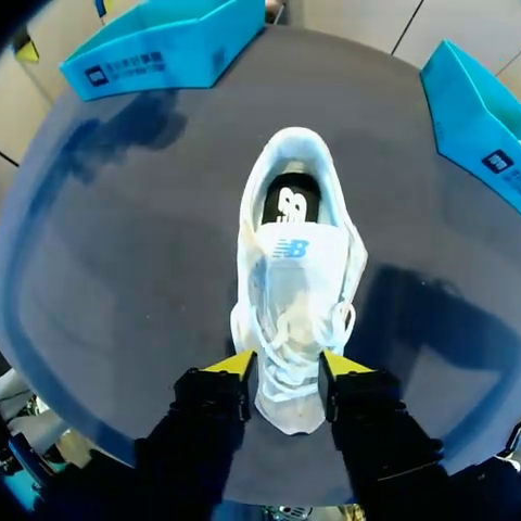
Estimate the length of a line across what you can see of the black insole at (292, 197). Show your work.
Physical size ≈ 4.7 cm
Edge pixels: (265, 198), (321, 197)
Size in the image = √((321 − 265)² + (198 − 197)²) = 56 px
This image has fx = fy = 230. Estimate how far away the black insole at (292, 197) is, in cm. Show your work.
Depth = focal length × physical size ÷ size in the image = 230 × 4.7 ÷ 56 = 19.3 cm
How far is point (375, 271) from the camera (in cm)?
26.8
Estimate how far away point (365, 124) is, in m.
0.296
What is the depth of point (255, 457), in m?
0.222
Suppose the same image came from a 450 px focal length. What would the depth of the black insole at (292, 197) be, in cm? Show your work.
Depth = focal length × physical size ÷ size in the image = 450 × 4.7 ÷ 56 = 37.8 cm
